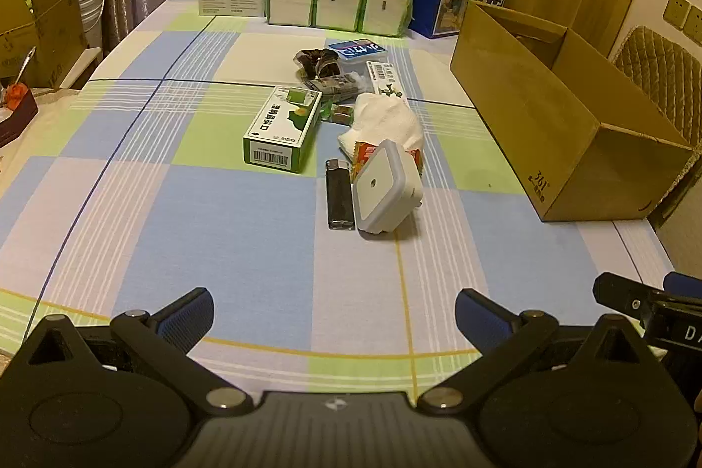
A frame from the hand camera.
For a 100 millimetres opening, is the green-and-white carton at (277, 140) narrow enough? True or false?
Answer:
true
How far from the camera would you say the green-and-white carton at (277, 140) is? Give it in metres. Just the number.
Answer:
0.346
